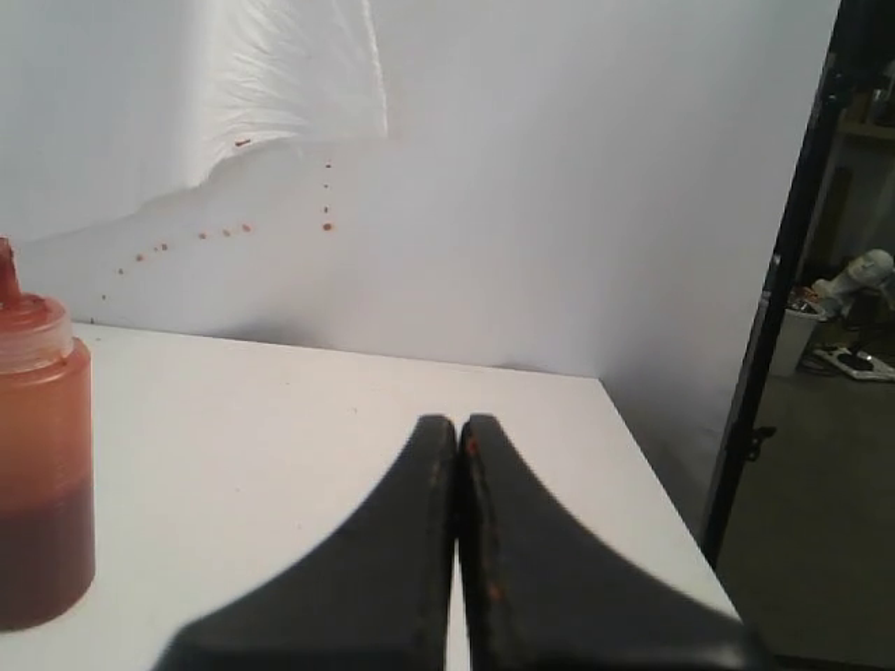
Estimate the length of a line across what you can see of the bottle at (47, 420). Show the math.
Real span ≈ 18.2 cm
Edge pixels: (47, 298), (47, 621)
Span in pixels = 621 − 298 = 323 px
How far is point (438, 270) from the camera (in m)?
0.769
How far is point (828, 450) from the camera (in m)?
2.689
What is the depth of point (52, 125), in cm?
65.7
